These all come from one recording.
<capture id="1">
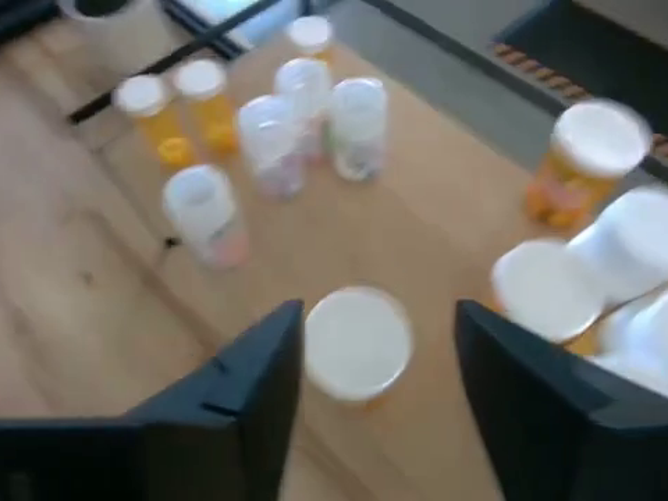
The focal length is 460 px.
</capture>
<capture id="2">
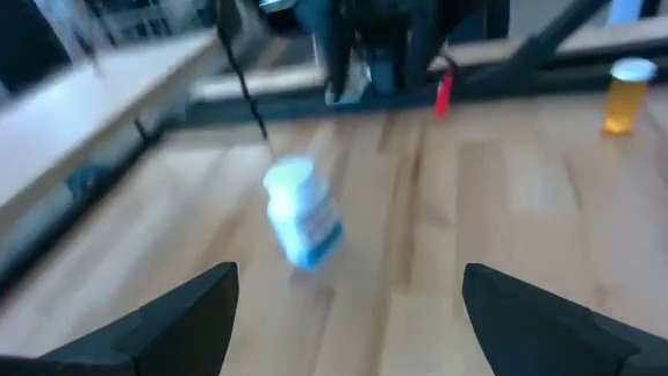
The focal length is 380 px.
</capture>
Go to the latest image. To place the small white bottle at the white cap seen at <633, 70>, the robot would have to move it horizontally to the right in the image.
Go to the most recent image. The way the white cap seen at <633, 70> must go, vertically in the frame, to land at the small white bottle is down.
